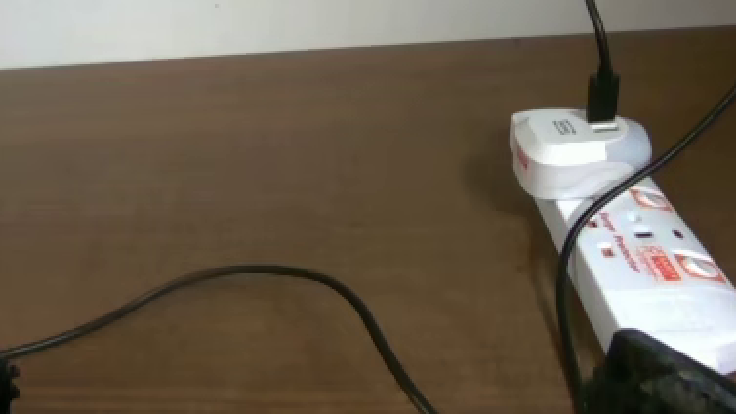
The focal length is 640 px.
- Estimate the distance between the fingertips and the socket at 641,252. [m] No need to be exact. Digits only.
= 0.28
